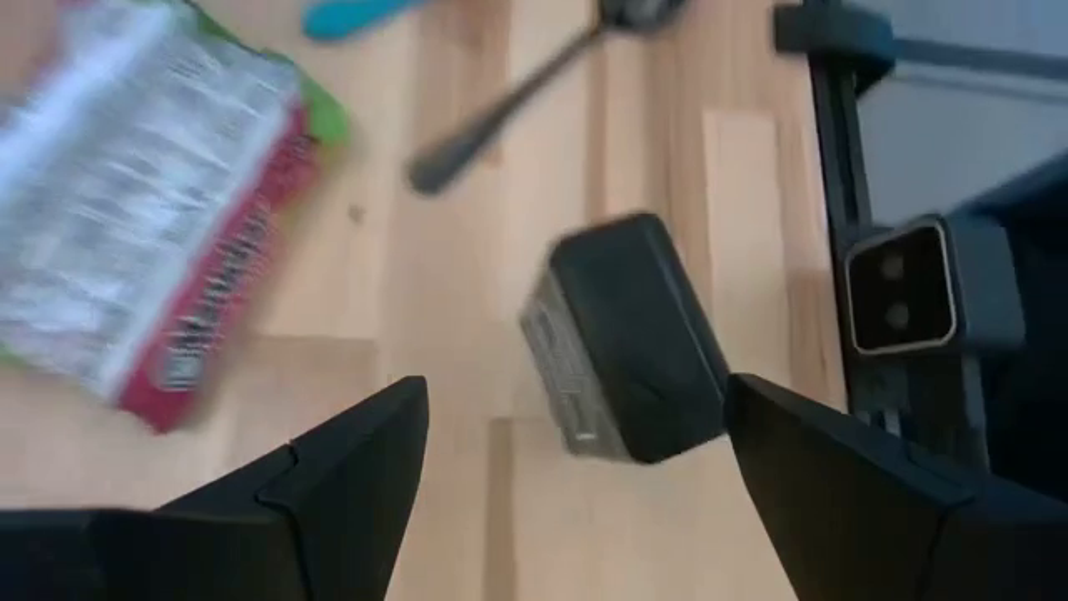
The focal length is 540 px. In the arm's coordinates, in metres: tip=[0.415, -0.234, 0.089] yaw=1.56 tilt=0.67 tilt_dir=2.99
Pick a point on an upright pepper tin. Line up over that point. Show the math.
Upright pepper tin: pixel (626, 339)
Where the gripper would land: (539, 437)
Error right in the image ≈ 0.011 m
Error up in the image ≈ 0.015 m
Image right, in the arm's axes = (cos(yaw), sin(yaw)) = (cos(1.56), sin(1.56)) = (0.011, 1.000)
Image up, in the arm's axes = (-sin(yaw), cos(yaw)) = (-1.000, 0.011)
Move = error right × image right + error up × image up = 0.011 × (0.011, 1.000) + 0.015 × (-1.000, 0.011) = (-0.015, 0.011) m
New position = tip + move = (0.415, -0.234) + (-0.015, 0.011) = (0.400, -0.223) m
Distance to move = √((-0.015)² + 0.011²) = 0.019 m
Already lined up (within 0.02 m)? 0.019 < 0.02, so yes
